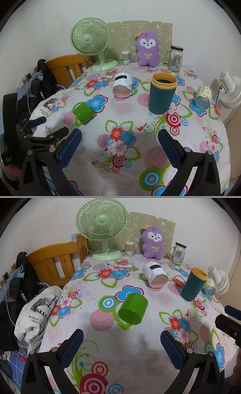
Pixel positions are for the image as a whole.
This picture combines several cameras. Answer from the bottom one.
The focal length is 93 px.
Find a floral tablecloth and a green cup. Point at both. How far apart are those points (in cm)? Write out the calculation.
Floral tablecloth: at (135, 356), depth ≈ 15.2 cm
Green cup: at (133, 310), depth ≈ 16.6 cm
Offset across the image ≈ 8.7 cm
Depth offset = 16.6 − 15.2 = 1.4 cm
Distance = √(offset across the image² + depth offset²) = √(8.7² + 1.4²) = 8.8 cm
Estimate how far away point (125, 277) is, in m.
0.322
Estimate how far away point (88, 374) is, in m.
0.121
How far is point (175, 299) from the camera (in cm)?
25.8
